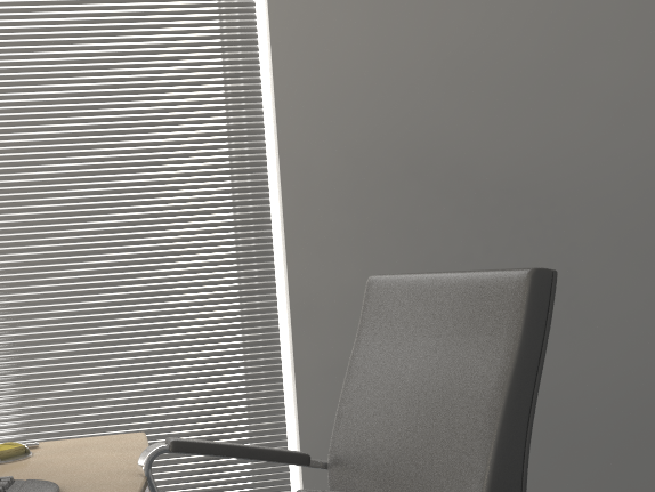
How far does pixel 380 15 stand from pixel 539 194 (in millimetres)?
766

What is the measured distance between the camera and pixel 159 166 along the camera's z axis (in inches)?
122

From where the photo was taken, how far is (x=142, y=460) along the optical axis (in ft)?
5.69

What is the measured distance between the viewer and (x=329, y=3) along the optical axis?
3.16 meters

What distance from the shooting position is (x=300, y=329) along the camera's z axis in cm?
311

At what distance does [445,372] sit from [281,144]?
5.31 feet

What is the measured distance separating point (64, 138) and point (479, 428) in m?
1.93

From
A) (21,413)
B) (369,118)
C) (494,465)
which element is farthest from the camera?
(369,118)

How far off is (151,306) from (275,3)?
3.29 feet

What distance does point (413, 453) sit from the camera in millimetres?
1623

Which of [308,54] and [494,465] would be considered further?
[308,54]

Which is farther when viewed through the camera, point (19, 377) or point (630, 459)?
point (630, 459)

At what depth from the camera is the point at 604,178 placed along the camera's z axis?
3.37m

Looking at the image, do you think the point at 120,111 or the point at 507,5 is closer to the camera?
the point at 120,111

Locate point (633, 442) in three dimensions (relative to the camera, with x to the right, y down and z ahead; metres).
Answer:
(1.00, 0.64, 3.37)

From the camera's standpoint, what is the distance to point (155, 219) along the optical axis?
3.08 meters

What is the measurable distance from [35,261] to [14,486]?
1471 millimetres

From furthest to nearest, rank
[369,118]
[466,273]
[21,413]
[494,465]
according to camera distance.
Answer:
1. [369,118]
2. [21,413]
3. [466,273]
4. [494,465]

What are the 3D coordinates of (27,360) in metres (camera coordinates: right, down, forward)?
(-0.90, 0.34, 2.98)

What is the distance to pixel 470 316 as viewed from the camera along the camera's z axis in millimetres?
1603

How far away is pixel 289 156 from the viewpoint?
3.12 meters

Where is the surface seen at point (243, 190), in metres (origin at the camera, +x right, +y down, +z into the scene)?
(-0.26, -0.17, 3.15)

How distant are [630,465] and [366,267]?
110cm
